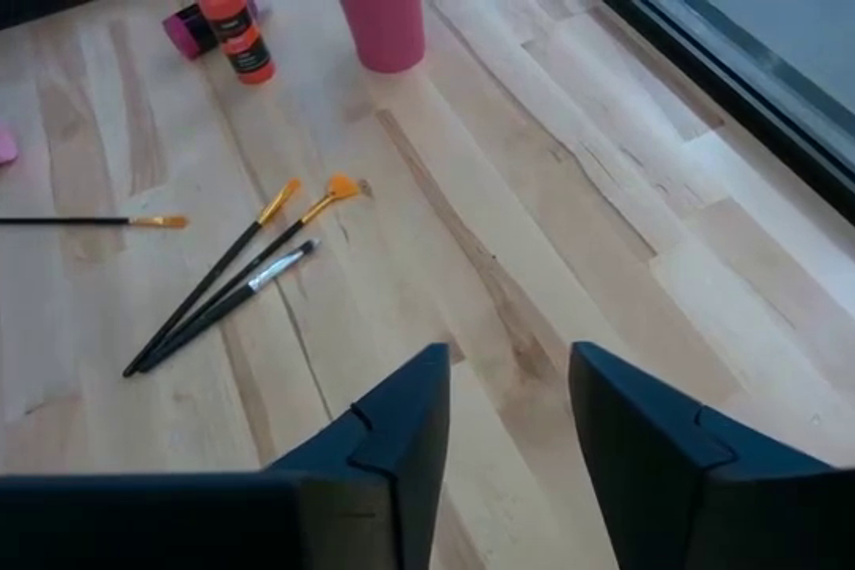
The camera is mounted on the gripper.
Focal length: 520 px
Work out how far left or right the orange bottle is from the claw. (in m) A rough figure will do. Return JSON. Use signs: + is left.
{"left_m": 0.19}

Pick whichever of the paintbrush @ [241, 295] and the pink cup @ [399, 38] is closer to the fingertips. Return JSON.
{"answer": "paintbrush"}

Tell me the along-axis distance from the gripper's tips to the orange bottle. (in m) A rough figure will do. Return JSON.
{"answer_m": 0.37}

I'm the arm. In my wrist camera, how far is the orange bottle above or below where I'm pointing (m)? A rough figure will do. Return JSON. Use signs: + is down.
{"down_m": -0.07}

